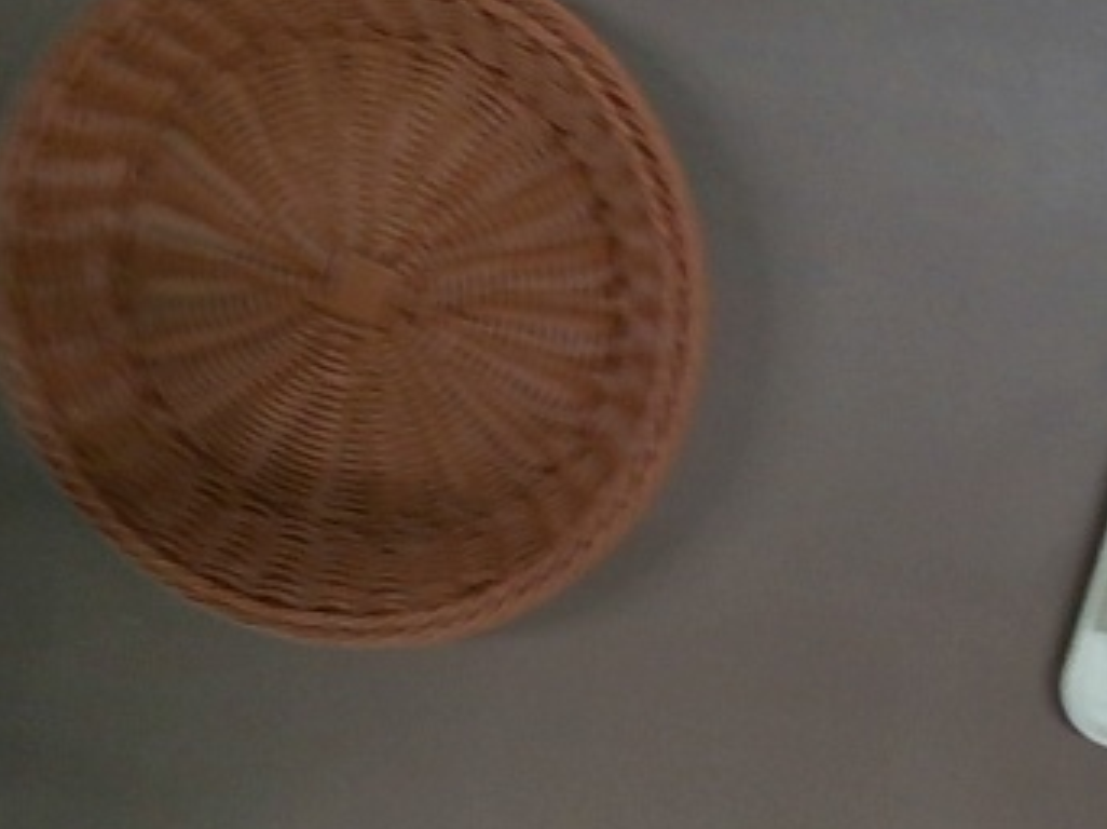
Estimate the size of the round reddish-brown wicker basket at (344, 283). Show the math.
Physical span ≈ 29.1 cm
Edges: (84, 19), (610, 546)
Span in the image = sqrt((610 - 84)^2 + (546 - 19)^2) = 745 px
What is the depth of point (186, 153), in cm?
53.3
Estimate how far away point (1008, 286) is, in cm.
56.3
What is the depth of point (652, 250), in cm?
51.7
